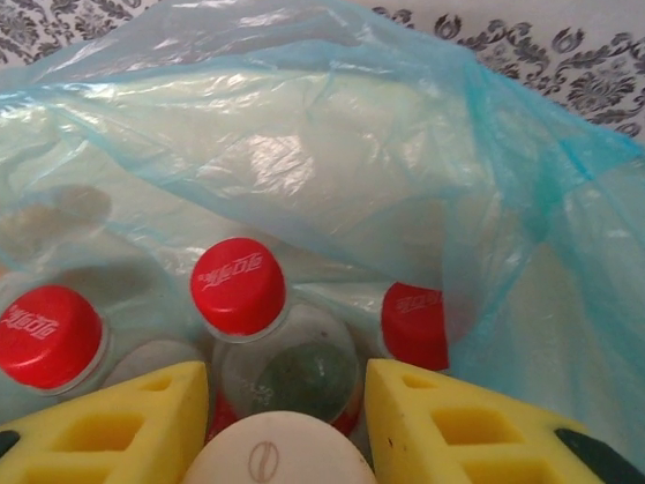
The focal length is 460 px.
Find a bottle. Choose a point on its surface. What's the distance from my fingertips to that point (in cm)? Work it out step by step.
Where the fingertips would meet: pixel (286, 383), depth ≈ 9.3 cm
Bottle: pixel (284, 354), depth ≈ 16.6 cm
Forward = object depth - fingertip depth = 16.6 - 9.3 = 7.3 cm
Right of the fingertips ≈ 0.0 cm
Down from the fingertips ≈ 1.7 cm
Total distance = √(forward² + right² + down²) = √(7.3² + 0.0² + 1.7²) = 7.5 cm
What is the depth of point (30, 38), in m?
0.302
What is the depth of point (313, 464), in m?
0.069
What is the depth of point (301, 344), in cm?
16.7
